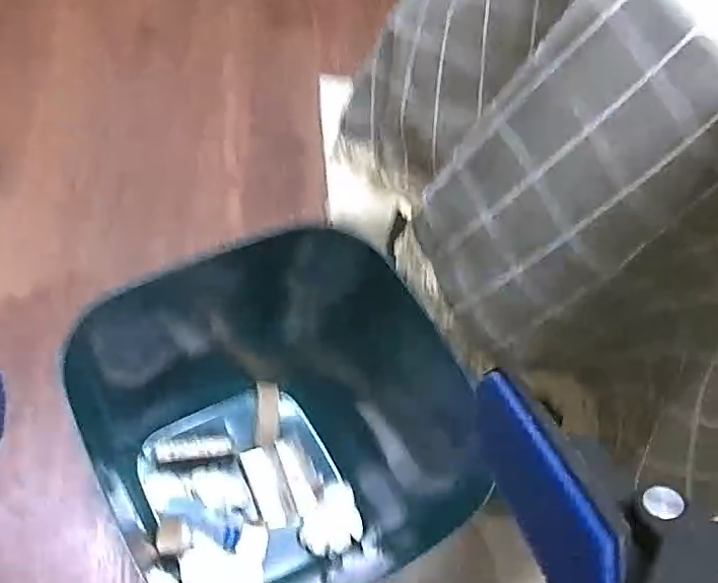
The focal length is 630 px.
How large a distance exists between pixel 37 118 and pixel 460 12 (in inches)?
25.24

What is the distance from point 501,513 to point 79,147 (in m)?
0.686

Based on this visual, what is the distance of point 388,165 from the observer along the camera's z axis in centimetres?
47.6

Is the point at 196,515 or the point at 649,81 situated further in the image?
the point at 196,515

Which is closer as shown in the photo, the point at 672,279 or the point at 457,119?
the point at 672,279

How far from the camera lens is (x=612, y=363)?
0.392 m

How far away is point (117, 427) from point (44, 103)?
49.9 cm

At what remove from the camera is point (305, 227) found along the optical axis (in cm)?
41.3

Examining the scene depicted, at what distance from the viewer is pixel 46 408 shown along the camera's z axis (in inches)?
22.81

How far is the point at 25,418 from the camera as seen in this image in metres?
0.568

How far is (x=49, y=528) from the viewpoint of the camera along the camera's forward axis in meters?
0.524

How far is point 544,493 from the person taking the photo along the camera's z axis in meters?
0.096

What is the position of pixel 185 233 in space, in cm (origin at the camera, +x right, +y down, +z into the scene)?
(-20.6, -6.7, 71.9)

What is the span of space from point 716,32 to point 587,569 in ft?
0.775

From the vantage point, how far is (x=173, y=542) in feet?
1.545

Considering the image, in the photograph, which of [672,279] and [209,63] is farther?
[209,63]

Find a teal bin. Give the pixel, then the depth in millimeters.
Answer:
(129,336), 417 millimeters

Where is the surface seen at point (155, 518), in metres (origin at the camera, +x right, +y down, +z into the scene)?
(-0.183, 0.224, 0.548)
